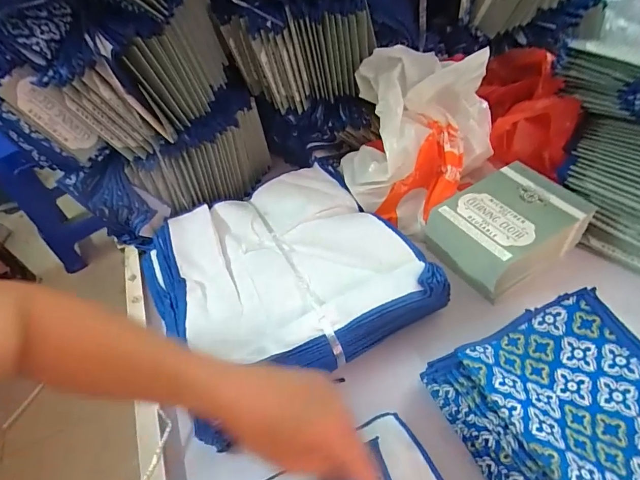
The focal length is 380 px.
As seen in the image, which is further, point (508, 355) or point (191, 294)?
point (191, 294)

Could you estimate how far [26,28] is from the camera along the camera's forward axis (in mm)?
422

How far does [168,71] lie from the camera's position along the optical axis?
49.0cm

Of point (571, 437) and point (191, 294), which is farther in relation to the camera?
point (191, 294)

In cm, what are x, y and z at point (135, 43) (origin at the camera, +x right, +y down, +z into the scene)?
(-21.7, -23.0, 45.0)

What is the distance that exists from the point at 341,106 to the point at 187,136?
23.2 cm

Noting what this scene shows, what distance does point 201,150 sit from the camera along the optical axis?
0.55 metres

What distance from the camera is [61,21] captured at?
459 millimetres

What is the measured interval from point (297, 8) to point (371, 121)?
19.3 centimetres

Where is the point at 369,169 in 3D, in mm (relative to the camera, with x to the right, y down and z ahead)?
(66, -94, 507)

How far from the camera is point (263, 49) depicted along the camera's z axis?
0.52 m

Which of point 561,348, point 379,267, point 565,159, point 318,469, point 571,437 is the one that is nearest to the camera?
point 318,469

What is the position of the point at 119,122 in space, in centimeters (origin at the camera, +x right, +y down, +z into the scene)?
(-25.3, -14.8, 48.3)

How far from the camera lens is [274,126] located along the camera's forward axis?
0.69m

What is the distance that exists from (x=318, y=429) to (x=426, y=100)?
0.43 metres

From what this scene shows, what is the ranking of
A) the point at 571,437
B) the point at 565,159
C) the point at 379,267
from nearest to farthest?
the point at 571,437, the point at 379,267, the point at 565,159

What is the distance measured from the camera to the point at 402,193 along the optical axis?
1.753ft

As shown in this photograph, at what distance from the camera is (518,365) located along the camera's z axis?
35.2 centimetres

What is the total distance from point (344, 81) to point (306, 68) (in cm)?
5.8

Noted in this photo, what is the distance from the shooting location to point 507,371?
34.1cm

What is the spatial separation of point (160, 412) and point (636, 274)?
1.896ft

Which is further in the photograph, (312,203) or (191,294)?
(312,203)

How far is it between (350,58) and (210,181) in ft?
0.89
